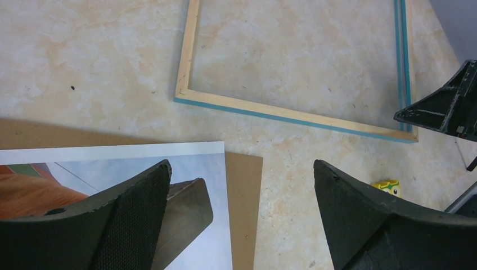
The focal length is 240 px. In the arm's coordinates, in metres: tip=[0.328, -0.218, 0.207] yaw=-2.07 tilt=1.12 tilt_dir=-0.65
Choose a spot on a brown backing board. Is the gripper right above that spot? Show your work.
Brown backing board: at (23, 134)
Going straight down, the gripper lands at: (199, 179)
Gap right in the image ≈ -0.198 m
Gap up in the image ≈ 0.046 m
Image right, in the arm's axes = (cos(yaw), sin(yaw)) = (cos(-2.07), sin(-2.07)) = (-0.479, -0.878)
Image up, in the arm's axes = (-sin(yaw), cos(yaw)) = (0.878, -0.479)
Move = gap right · image right + gap up · image up = -0.198 · (-0.479, -0.878) + 0.046 · (0.878, -0.479) = (0.135, 0.152) m
New position = tip + move = (0.328, -0.218) + (0.135, 0.152) = (0.463, -0.066) m
Length of the move = √(0.135² + 0.152²) = 0.203 m
Lined up (within 0.02 m)? 0.203 ≥ 0.02, so no
